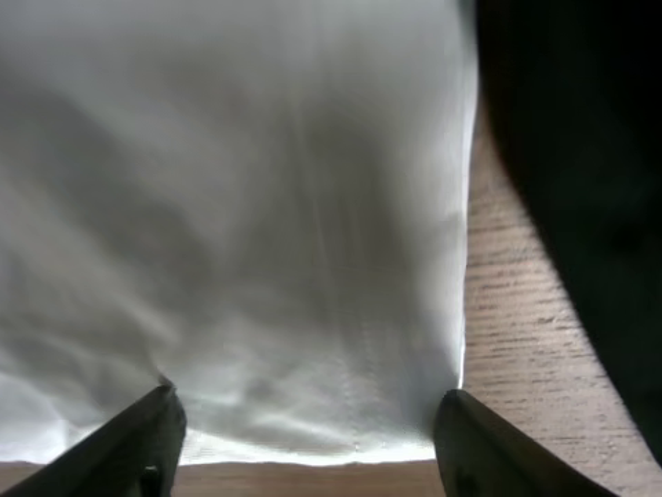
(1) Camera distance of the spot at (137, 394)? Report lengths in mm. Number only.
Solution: 101
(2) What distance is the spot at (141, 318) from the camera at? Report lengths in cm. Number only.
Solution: 9.2
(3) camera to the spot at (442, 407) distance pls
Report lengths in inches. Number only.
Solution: 3.7
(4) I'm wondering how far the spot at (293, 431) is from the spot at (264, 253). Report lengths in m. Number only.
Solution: 0.044
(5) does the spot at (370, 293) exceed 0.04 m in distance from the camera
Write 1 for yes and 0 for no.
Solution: 1
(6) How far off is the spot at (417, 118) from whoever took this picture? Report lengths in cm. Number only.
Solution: 7.1
